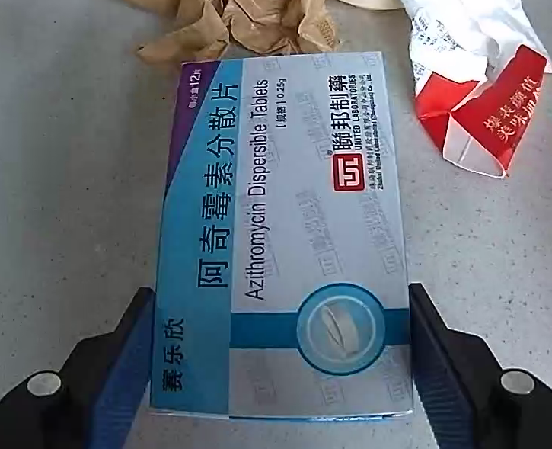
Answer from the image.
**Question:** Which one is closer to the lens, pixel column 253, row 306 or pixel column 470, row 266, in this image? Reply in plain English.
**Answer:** Pixel column 253, row 306, I think.

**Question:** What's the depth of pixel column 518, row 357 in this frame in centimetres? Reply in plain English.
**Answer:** Pixel column 518, row 357 sits about 14.5 cm away.

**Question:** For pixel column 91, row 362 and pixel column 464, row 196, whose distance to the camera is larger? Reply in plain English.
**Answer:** Farther: pixel column 464, row 196

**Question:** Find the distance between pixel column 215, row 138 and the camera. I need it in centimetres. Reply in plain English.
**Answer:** It's about 13.0 cm away.

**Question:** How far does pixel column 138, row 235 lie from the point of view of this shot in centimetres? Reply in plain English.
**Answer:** Close to 17.3 cm.

